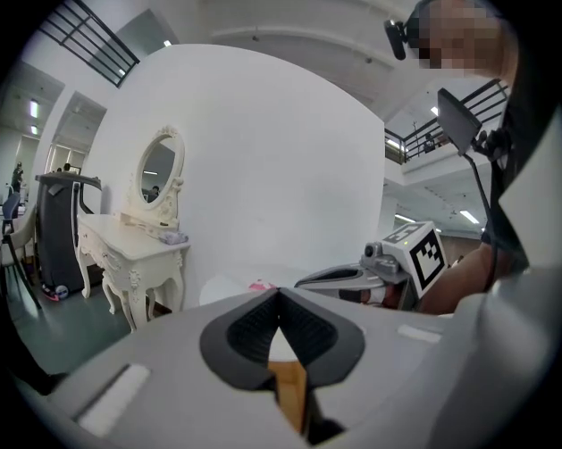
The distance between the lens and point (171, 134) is 75.1 cm.
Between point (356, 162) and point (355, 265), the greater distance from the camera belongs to point (356, 162).
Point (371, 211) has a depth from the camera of 81.2 cm.
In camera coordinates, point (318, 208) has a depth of 81.2 cm.
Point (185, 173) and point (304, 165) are 82.7 cm apart.
